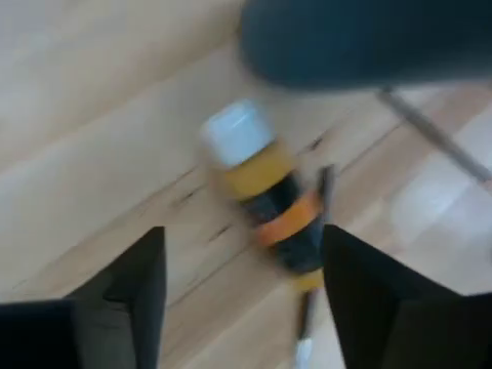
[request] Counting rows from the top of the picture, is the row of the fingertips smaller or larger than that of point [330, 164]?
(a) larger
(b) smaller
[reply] a
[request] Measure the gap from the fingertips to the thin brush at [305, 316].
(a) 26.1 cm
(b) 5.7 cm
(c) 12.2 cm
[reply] c
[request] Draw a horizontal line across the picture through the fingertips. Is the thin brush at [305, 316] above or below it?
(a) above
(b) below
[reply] b
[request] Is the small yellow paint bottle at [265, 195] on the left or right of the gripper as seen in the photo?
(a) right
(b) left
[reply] a
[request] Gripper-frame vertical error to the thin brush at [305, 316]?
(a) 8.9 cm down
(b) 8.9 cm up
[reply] a
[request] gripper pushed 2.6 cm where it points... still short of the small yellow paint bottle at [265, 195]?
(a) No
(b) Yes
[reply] b
